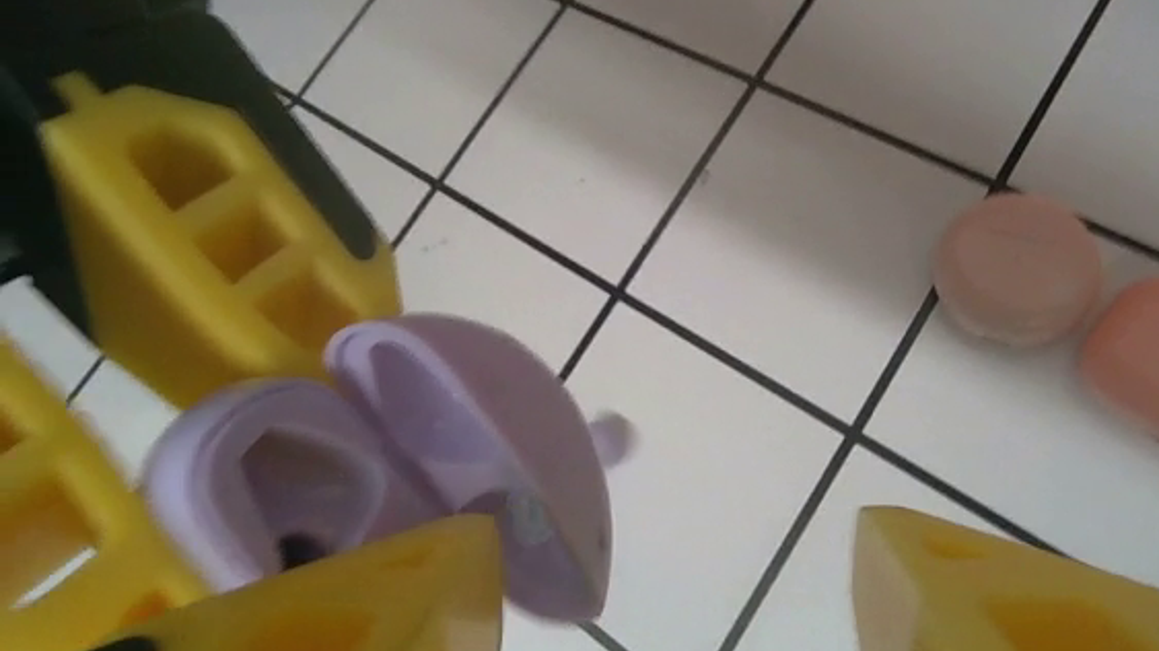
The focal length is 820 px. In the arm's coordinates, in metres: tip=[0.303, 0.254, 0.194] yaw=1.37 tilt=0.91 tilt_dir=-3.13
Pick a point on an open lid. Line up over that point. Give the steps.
Open lid: at (484, 452)
Going straight down, the gripper lands at: (824, 591)
Gap right in the image ≈ -0.019 m
Gap up in the image ≈ 0.010 m
Image right, in the arm's axes = (cos(yaw), sin(yaw)) = (cos(1.37), sin(1.37)) = (0.199, 0.980)
Image up, in the arm's axes = (-sin(yaw), cos(yaw)) = (-0.980, 0.199)
Move = gap right × image right + gap up × image up = -0.019 × (0.199, 0.980) + 0.010 × (-0.980, 0.199) = (-0.014, -0.017) m
Goal = tip + move = (0.303, 0.254) + (-0.014, -0.017) = (0.289, 0.237) m
Distance to move = √((-0.014)² + (-0.017)²) = 0.022 m
Lined up before moving (within 0.02 m)? 0.022 ≥ 0.02, so no
